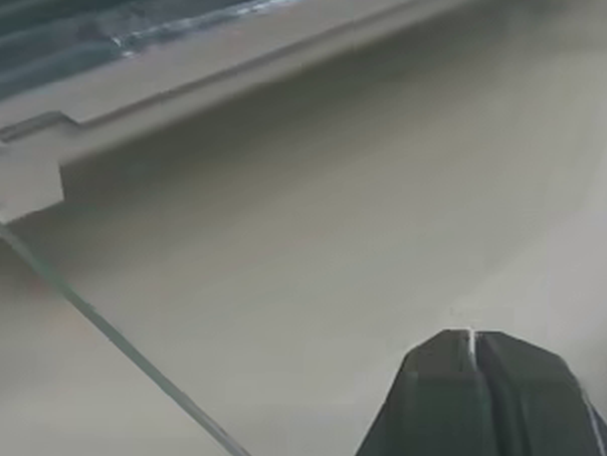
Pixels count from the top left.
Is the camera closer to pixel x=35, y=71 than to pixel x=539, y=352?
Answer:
No
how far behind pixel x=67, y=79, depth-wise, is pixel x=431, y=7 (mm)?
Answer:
50
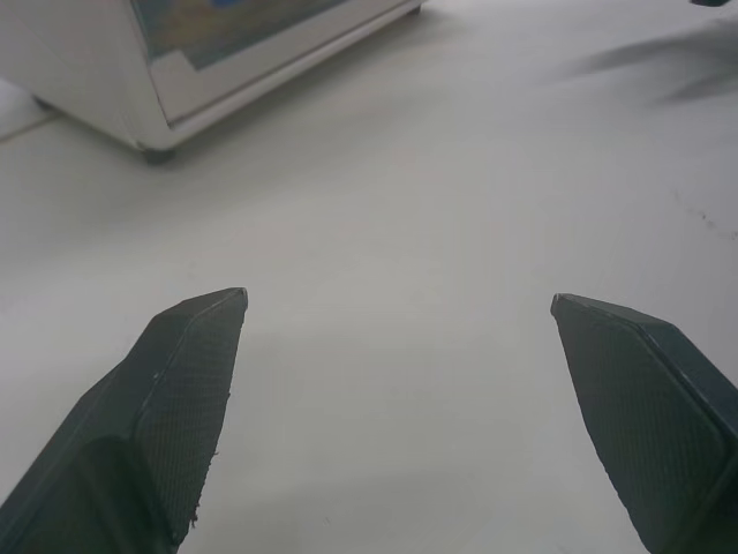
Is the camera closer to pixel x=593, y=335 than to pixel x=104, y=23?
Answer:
Yes
